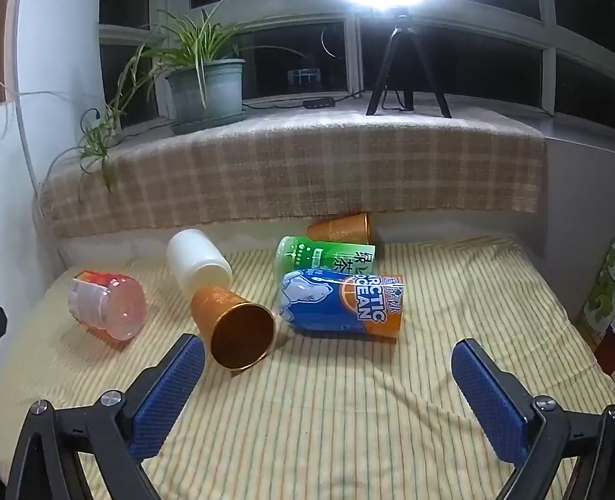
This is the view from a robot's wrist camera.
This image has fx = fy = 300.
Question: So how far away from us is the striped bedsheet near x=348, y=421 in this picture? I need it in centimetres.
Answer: 22.3 centimetres from the camera.

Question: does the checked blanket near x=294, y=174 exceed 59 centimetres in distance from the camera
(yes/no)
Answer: no

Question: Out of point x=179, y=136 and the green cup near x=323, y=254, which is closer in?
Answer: The green cup near x=323, y=254 is in front.

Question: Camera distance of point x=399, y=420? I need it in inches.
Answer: 8.5 inches from the camera.

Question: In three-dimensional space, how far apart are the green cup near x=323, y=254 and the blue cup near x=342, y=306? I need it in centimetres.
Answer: About 8.3 centimetres, straight-line.

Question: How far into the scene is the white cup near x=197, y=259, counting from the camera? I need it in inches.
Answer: The camera is 13.5 inches from the white cup near x=197, y=259.

